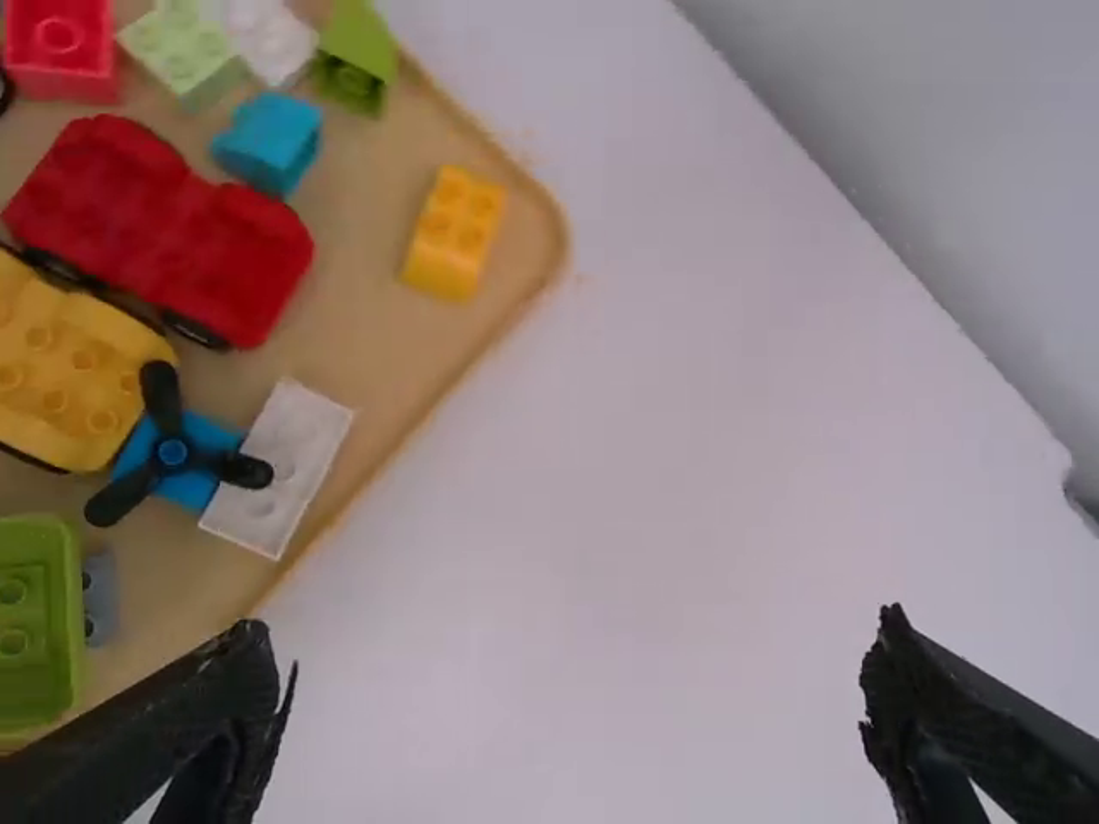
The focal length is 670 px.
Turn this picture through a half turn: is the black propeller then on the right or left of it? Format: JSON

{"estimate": "right"}

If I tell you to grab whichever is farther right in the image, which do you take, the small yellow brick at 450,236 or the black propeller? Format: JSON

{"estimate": "the small yellow brick"}

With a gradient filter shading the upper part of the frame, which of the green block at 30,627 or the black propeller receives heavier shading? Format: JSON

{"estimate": "the black propeller"}

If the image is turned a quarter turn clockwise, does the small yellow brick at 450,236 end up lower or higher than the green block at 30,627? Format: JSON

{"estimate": "lower"}

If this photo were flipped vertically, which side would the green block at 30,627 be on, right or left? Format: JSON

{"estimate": "left"}

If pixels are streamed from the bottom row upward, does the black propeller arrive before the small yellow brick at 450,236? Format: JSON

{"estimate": "yes"}

